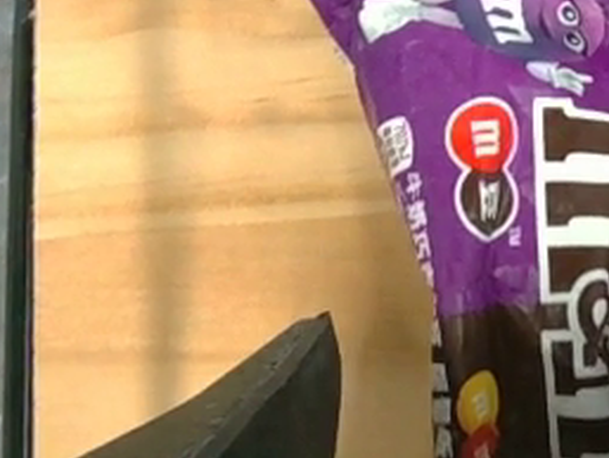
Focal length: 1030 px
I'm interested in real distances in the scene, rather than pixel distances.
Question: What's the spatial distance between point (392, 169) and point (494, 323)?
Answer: 27mm

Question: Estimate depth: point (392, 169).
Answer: 152mm

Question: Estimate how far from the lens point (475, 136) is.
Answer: 146mm

